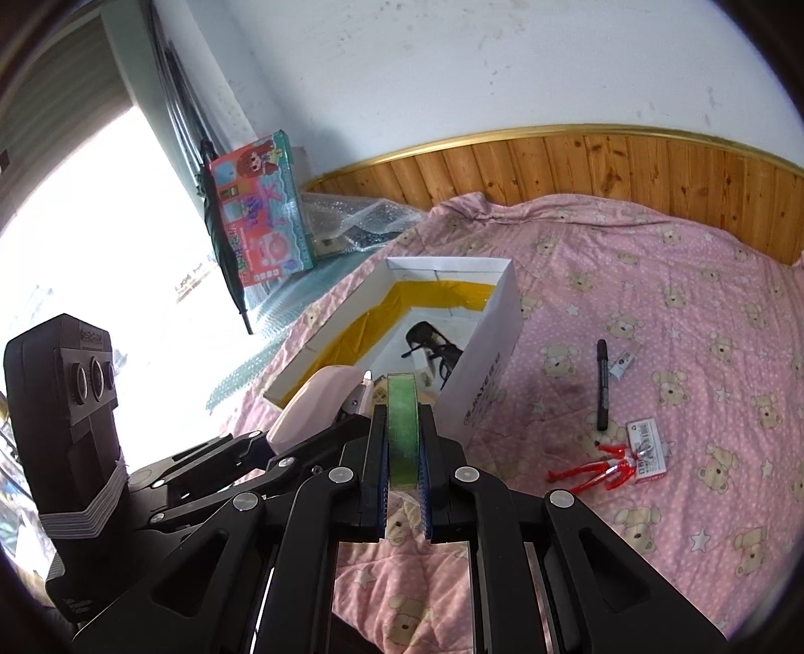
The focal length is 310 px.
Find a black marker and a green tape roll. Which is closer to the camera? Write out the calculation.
Black marker: at (601, 343), depth ≈ 35.8 cm
Green tape roll: at (403, 400), depth ≈ 10.6 cm
Comparison: 10.6 < 35.8
Closer to the camera: green tape roll
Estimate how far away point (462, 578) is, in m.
0.232
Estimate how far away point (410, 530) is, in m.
0.294
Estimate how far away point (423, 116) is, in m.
0.647
